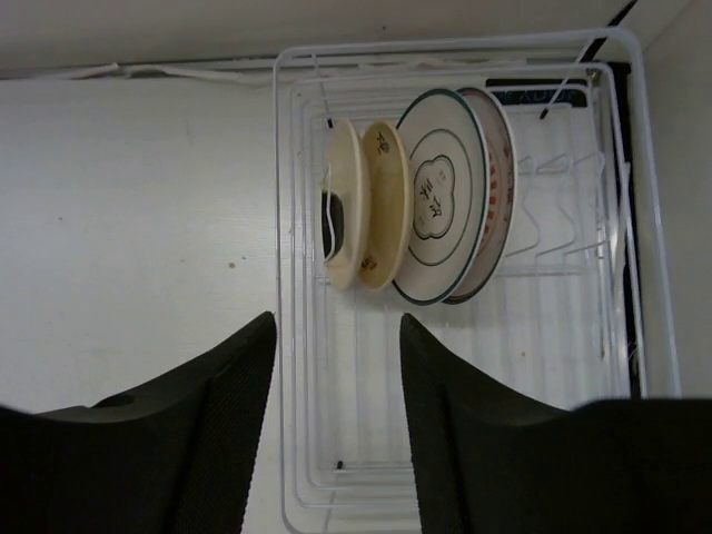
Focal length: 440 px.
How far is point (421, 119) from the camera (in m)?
0.380
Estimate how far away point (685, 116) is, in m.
0.399
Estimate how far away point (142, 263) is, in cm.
47.8
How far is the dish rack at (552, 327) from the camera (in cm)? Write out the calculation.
Physical span ≈ 38.8 cm
Edges: (278, 294), (666, 270)
Span in pixels = sqrt((666 - 278)^2 + (294 - 270)^2) = 389 px
Distance = focal length * physical span / span in pixels = 440 * 38.8 / 389 = 43.9 cm
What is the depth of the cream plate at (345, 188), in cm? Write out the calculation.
Physical span ≈ 14.1 cm
Edges: (345, 120), (345, 288)
Span in pixels = 288 - 120 = 168 px
Distance = focal length * physical span / span in pixels = 440 * 14.1 / 168 = 36.9 cm
